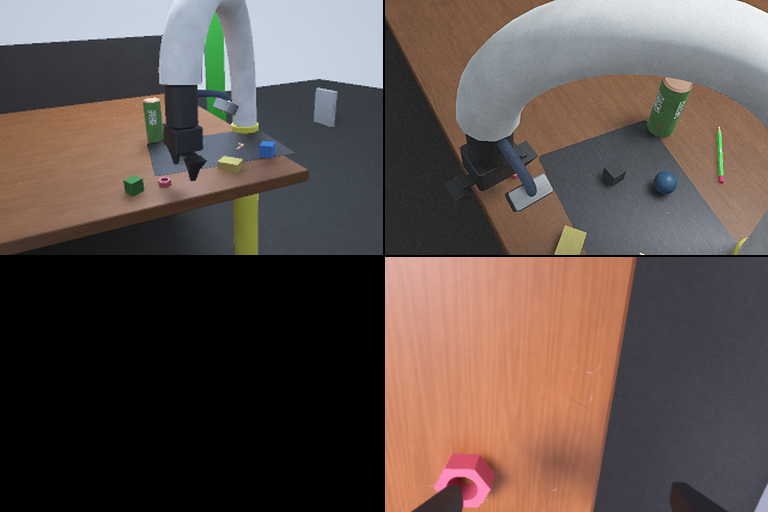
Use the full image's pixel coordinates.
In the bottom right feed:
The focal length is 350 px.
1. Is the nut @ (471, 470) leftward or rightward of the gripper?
left
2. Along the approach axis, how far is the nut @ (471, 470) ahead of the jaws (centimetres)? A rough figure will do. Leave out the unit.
4
